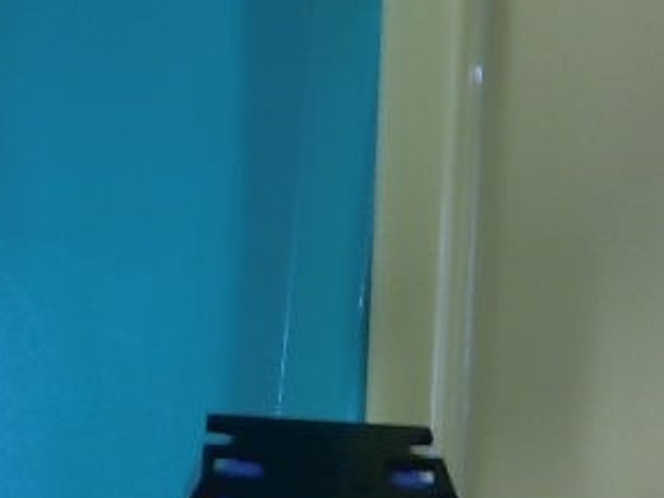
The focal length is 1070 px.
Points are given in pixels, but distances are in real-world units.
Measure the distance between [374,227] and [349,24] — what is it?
0.044 meters

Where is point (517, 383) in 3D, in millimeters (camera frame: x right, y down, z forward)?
(40, 30, 240)

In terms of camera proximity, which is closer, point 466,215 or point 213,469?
point 213,469

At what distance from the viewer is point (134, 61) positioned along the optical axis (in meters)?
0.226

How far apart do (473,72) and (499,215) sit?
0.031 meters

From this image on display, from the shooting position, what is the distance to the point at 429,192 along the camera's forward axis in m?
0.214

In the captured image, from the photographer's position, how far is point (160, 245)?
9.13 inches

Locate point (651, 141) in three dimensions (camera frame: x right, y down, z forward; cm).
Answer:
(6.8, -2.3, 23.5)

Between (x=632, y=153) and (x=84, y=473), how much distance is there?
13.9cm

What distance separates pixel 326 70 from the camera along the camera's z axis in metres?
0.227

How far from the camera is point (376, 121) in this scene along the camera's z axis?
22.3 cm

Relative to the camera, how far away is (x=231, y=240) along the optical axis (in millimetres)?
233

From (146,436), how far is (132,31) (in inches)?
3.52

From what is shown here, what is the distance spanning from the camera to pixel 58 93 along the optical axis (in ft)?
0.741

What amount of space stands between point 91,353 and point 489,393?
88 mm

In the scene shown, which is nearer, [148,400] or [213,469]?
[213,469]

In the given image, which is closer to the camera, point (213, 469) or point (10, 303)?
point (213, 469)

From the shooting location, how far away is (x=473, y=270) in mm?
233

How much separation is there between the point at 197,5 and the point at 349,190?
51 millimetres

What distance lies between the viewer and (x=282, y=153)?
0.231 metres

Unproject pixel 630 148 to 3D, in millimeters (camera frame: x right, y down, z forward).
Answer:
(63, -21, 235)
